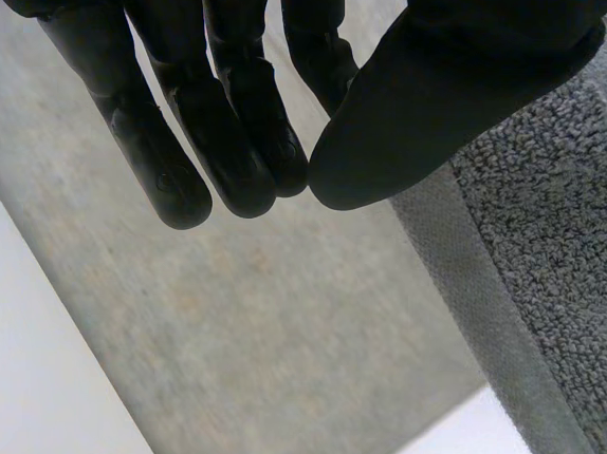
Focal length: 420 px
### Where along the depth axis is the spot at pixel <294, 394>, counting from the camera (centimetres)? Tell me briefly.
The depth of the spot at pixel <294, 394> is 71.0 centimetres.

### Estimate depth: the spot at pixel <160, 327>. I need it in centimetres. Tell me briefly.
The spot at pixel <160, 327> lies at roughly 70.3 centimetres from the camera.

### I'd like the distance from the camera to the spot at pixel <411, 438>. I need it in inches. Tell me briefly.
Looking through the camera, the spot at pixel <411, 438> is about 28.2 inches away.

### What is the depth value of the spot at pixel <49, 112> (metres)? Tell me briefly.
The depth of the spot at pixel <49, 112> is 0.724 metres.

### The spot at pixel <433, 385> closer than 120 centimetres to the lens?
Yes

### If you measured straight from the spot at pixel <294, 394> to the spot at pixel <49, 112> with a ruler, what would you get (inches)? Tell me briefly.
Between the spot at pixel <294, 394> and the spot at pixel <49, 112>, the distance is 25.9 inches.

